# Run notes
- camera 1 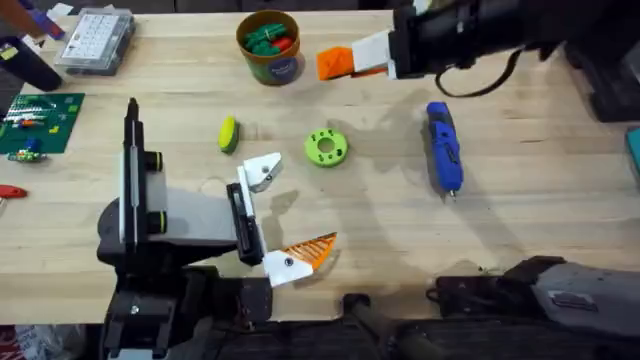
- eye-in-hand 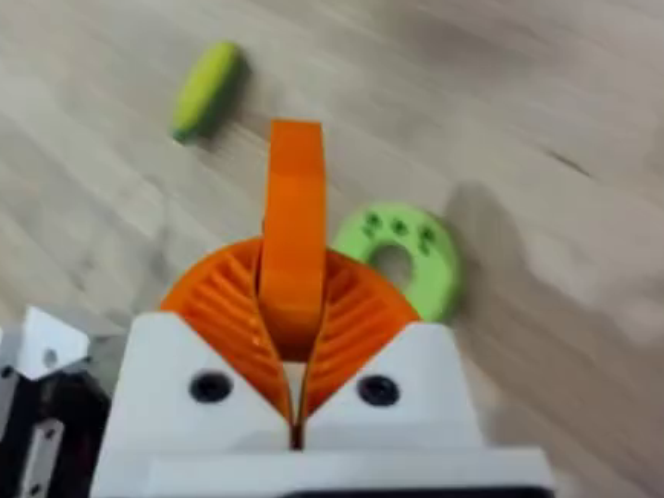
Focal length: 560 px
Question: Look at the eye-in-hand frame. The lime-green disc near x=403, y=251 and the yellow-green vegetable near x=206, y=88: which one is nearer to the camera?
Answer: lime-green disc

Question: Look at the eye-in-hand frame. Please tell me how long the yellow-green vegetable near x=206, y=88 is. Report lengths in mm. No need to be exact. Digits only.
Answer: 88

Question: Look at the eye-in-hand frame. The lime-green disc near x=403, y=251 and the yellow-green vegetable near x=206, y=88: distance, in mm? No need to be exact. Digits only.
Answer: 210

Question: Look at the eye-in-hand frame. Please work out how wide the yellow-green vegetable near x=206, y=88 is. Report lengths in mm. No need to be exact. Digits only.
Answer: 44

